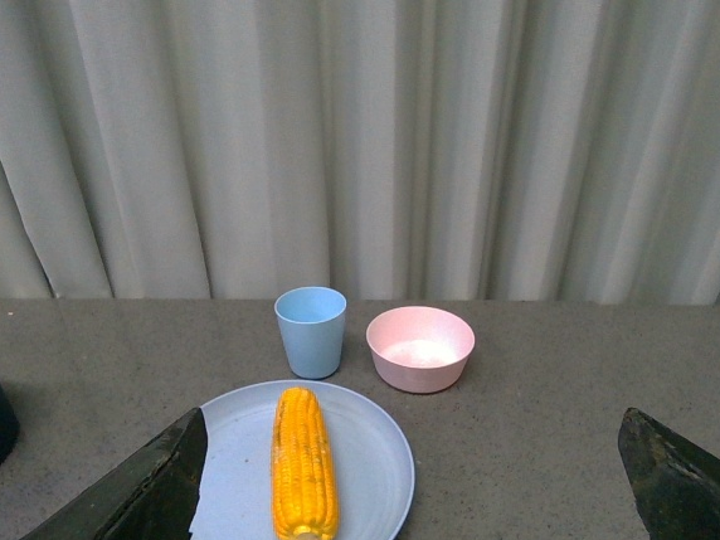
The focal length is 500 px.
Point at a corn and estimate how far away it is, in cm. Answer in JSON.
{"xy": [303, 483], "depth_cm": 37.2}
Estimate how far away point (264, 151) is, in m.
0.604
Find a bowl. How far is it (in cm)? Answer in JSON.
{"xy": [421, 345], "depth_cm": 60.6}
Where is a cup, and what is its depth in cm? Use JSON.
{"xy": [315, 358], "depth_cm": 54.1}
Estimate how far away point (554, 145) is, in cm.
61.3
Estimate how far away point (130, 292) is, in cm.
72.5
